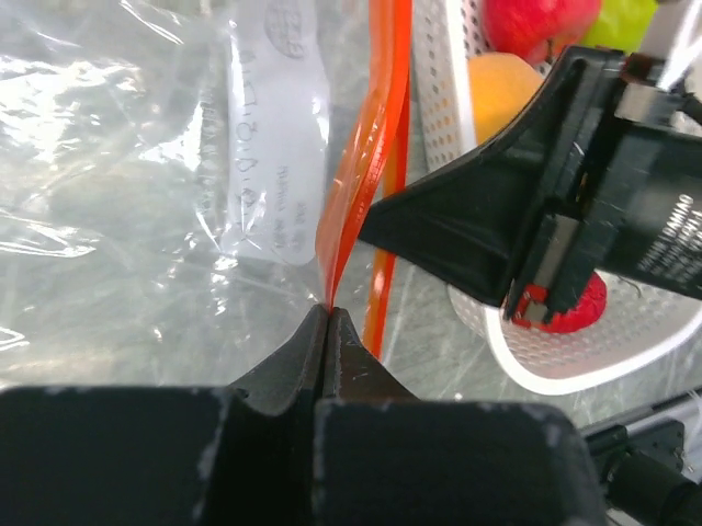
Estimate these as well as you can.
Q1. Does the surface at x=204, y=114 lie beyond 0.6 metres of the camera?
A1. nope

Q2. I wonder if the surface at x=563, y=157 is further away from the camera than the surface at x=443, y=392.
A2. nope

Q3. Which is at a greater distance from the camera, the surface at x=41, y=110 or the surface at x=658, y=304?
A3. The surface at x=658, y=304 is the more distant one.

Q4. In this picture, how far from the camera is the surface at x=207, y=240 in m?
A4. I'd say 0.287 metres.

